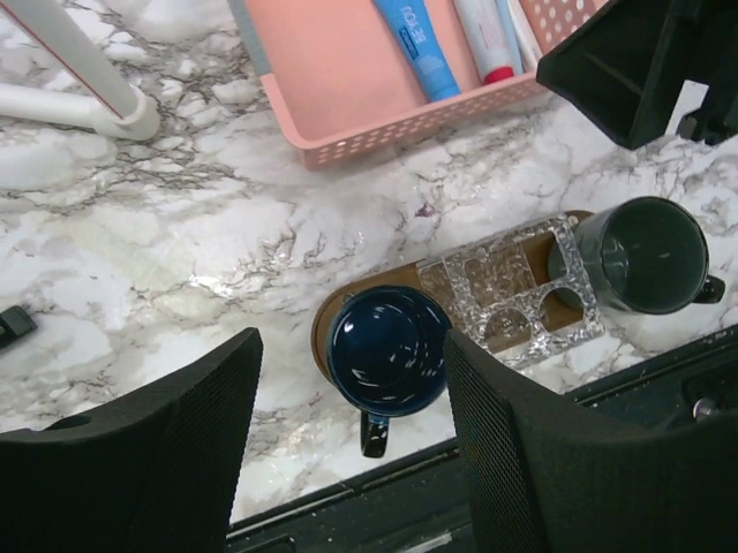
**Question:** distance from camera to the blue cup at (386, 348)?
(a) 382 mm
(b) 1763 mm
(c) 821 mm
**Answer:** a

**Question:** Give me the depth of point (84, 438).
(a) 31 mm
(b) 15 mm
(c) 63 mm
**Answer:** c

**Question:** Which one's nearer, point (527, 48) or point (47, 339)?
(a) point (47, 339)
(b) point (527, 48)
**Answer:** a

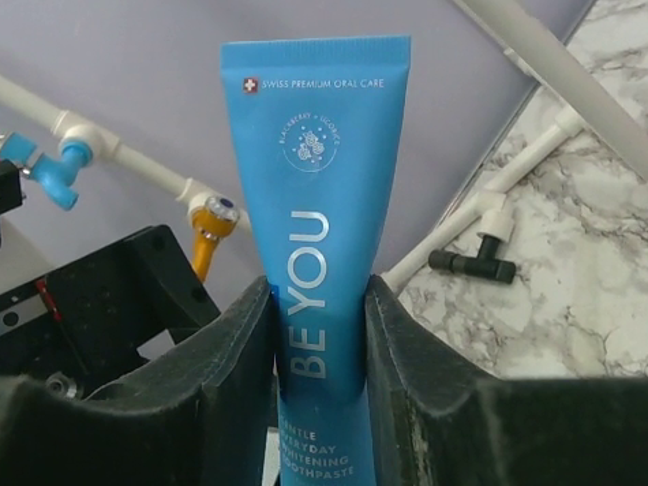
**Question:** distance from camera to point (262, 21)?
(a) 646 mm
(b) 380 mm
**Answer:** a

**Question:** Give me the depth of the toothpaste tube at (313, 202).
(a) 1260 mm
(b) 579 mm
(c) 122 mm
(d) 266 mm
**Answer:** c

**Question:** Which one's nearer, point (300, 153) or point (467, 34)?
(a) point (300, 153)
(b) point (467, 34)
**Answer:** a

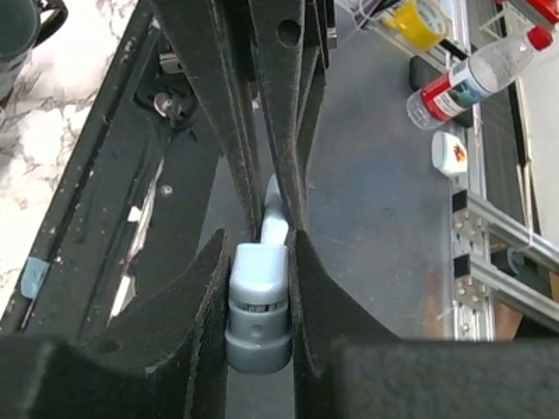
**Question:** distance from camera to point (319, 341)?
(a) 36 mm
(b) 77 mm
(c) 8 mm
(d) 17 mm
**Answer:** b

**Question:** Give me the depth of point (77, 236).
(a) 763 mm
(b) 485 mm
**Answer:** b

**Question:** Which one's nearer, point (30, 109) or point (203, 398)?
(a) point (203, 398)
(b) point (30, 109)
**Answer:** a

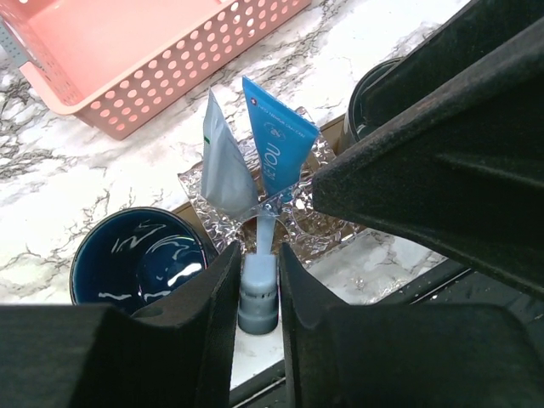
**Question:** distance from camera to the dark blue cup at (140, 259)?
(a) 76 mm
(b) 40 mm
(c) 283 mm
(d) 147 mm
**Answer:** c

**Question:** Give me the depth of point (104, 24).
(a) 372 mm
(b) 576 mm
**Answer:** a

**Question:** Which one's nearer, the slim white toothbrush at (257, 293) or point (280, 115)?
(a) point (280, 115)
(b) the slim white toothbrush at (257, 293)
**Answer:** b

